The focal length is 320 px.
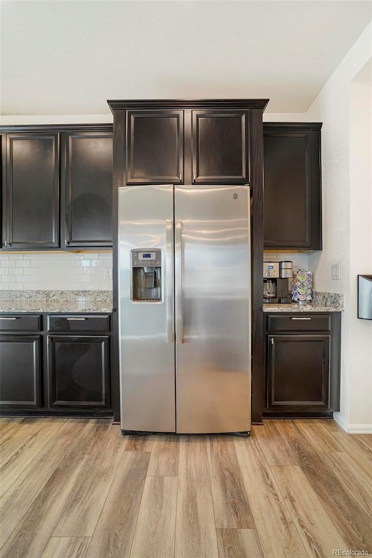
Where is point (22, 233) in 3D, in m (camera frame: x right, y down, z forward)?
(-1.50, -0.41, 2.96)

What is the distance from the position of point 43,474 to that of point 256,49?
3.15m

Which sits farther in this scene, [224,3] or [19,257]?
[19,257]

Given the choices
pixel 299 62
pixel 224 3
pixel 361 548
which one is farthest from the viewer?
pixel 299 62

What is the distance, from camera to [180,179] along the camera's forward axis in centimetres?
248

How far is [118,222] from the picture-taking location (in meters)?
2.38

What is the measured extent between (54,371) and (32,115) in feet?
8.46

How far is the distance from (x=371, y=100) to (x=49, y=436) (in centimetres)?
347

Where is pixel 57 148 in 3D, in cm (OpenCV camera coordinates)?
(-116, -118, 290)

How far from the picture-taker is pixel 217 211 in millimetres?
2324

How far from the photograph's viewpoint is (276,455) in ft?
6.97

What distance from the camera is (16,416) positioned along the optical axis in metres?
2.71

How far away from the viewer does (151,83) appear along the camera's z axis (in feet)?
8.99

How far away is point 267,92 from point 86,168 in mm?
1763

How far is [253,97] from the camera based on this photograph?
3.03 m

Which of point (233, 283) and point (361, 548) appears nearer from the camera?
point (361, 548)

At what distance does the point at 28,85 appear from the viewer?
2777 mm

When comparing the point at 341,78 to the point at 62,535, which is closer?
the point at 62,535

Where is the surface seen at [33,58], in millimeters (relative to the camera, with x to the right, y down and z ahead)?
(-1147, -1653, 2420)

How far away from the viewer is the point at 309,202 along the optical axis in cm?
290

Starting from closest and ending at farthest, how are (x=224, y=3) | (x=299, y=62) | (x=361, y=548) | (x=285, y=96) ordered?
(x=361, y=548) < (x=224, y=3) < (x=299, y=62) < (x=285, y=96)

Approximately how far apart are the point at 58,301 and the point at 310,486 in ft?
8.63

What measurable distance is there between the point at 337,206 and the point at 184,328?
1582mm
